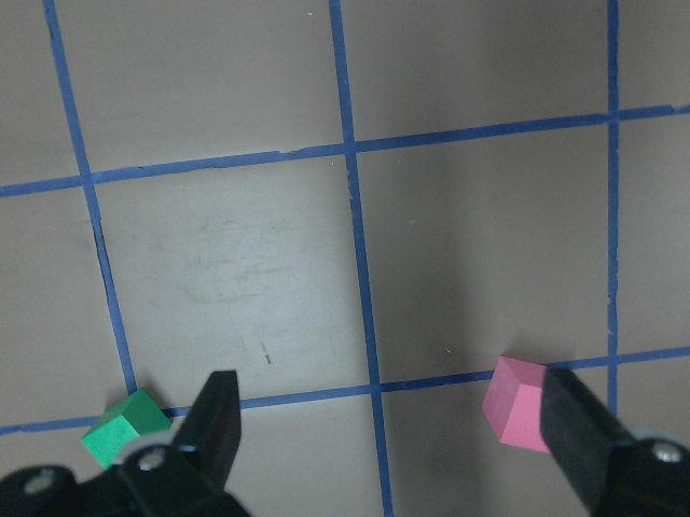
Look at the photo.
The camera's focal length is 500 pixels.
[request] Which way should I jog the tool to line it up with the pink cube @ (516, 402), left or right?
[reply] right
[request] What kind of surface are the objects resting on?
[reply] A flat greyish surface with blue grid lines
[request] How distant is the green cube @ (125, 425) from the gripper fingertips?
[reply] 38.2 centimeters
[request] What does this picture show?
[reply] A green cube and a pink cube sit near the dark fingers of a gripper on a greyish surface marked with a grid of blue lines.
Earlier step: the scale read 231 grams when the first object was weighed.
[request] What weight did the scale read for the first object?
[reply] 231 grams
